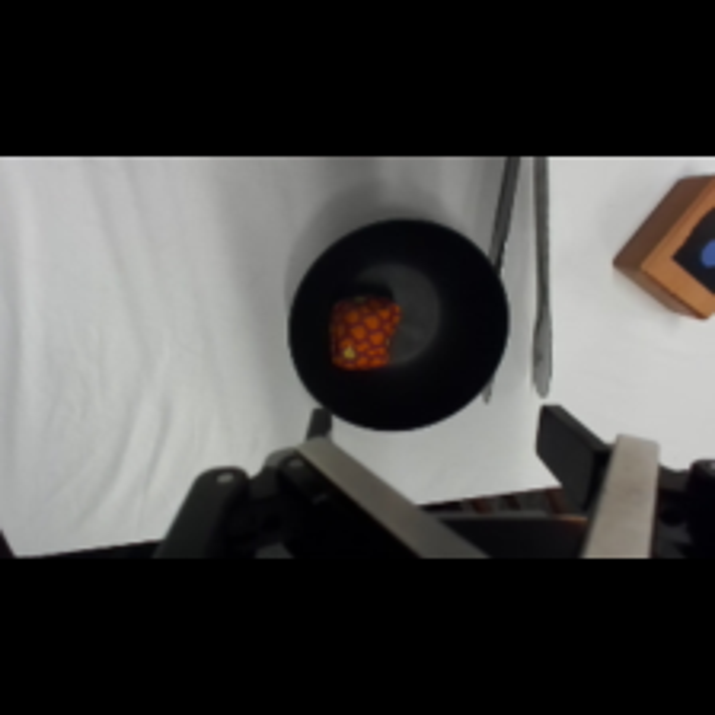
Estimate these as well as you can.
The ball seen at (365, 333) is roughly 5.6cm across.
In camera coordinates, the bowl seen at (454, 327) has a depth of 35.3cm.
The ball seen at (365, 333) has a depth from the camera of 33.3cm.
